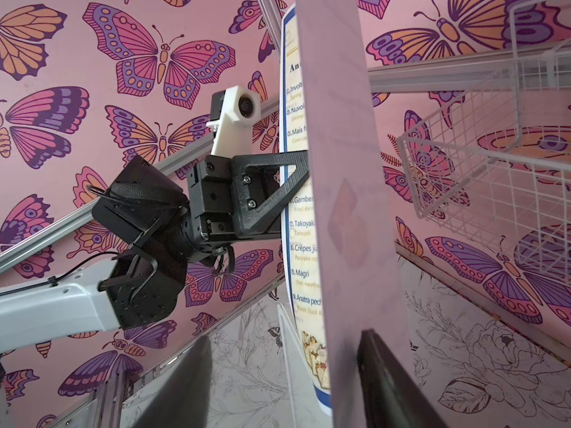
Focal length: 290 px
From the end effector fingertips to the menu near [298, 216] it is 14.7cm.
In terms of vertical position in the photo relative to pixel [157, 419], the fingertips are further up.
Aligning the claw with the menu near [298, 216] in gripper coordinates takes 0.8cm to the right and 4.0cm down.
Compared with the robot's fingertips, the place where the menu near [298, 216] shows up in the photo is higher.
